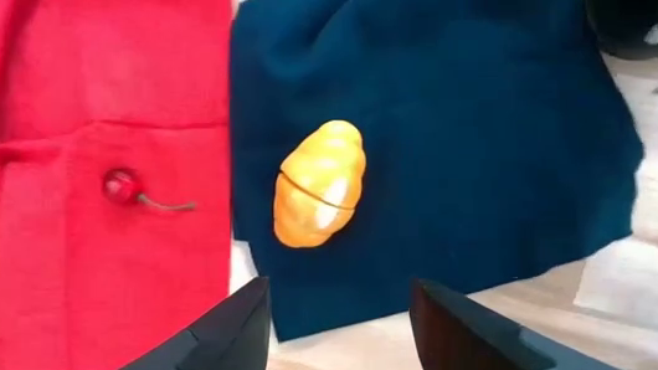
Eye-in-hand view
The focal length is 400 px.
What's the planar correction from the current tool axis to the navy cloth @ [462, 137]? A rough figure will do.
Right: 78 mm, up: 21 mm
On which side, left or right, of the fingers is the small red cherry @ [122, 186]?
Left
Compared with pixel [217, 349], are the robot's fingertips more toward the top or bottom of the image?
Top
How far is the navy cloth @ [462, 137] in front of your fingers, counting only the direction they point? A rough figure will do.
~138 mm
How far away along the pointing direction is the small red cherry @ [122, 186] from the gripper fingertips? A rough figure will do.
~137 mm
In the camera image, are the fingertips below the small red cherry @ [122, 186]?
Yes
